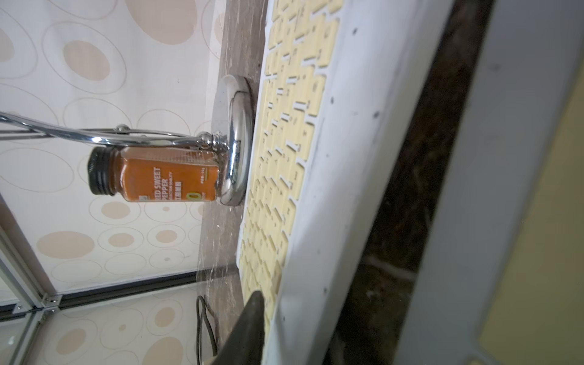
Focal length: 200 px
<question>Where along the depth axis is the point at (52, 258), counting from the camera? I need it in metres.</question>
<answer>I'd say 0.535 m.</answer>
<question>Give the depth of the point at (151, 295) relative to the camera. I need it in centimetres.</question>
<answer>Roughly 71.3 cm.</answer>
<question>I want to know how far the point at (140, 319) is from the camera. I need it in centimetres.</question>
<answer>It's 65.4 cm away.</answer>
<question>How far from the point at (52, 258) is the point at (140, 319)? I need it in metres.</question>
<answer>Roughly 0.292 m in a straight line.</answer>
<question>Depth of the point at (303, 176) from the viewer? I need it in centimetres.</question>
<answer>8.3 cm or so.</answer>
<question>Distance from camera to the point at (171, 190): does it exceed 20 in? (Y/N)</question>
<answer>N.</answer>
